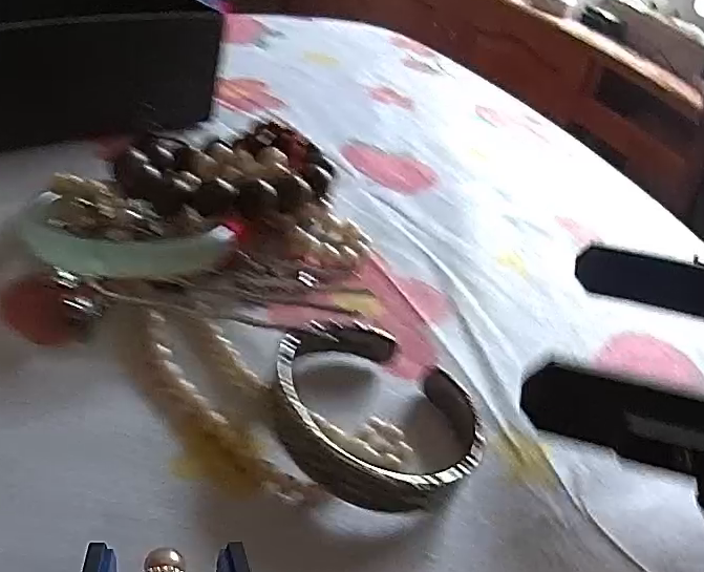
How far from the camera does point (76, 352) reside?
0.166 meters

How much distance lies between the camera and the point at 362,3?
5.717 feet

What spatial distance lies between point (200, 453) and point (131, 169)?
10.5 cm

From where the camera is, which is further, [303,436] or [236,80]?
[236,80]

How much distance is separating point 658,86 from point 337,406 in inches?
51.93

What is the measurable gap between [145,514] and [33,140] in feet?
0.604

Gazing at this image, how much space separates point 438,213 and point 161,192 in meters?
0.135

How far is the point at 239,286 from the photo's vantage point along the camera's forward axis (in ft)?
0.678

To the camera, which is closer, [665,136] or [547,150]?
[547,150]

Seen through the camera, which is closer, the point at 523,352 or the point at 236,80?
the point at 523,352

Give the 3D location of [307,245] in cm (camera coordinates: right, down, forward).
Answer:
(-1.5, -1.4, 22.8)

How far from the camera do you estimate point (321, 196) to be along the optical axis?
231 millimetres

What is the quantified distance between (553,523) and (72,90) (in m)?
0.238

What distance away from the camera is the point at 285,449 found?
15.7cm

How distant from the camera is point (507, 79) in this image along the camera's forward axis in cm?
148.3

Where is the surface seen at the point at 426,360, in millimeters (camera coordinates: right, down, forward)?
(24, 23, 207)

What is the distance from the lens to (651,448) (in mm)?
119

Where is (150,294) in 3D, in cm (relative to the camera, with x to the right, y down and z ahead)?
(-6.0, 0.2, 18.7)

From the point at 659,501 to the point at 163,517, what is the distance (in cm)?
15.9

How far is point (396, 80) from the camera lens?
44.3 cm

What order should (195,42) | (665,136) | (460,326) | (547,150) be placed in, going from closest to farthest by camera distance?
(460,326) < (195,42) < (547,150) < (665,136)

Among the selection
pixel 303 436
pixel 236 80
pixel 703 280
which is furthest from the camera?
pixel 236 80

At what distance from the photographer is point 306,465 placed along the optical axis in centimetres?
15.1
